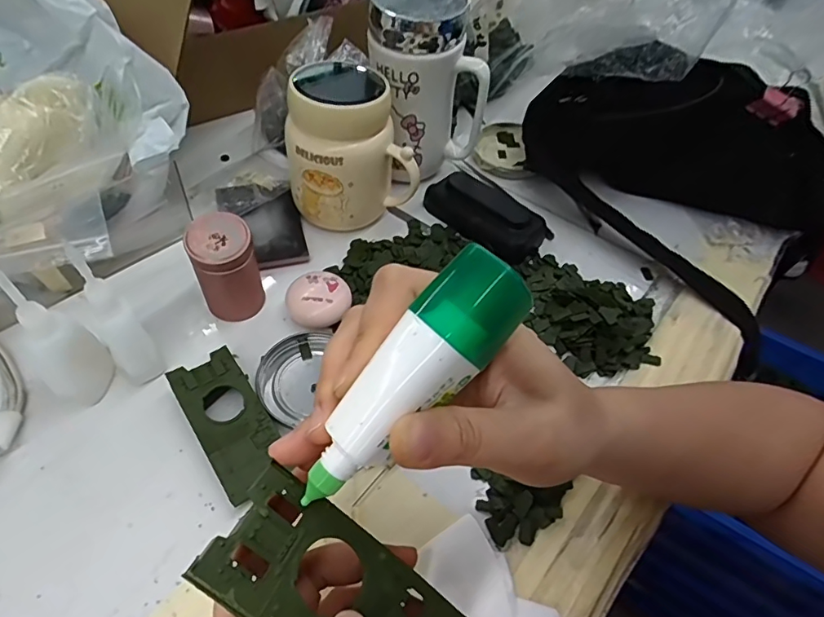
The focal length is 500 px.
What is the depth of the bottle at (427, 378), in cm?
16.0
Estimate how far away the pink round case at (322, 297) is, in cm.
38.1
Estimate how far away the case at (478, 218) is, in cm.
44.2
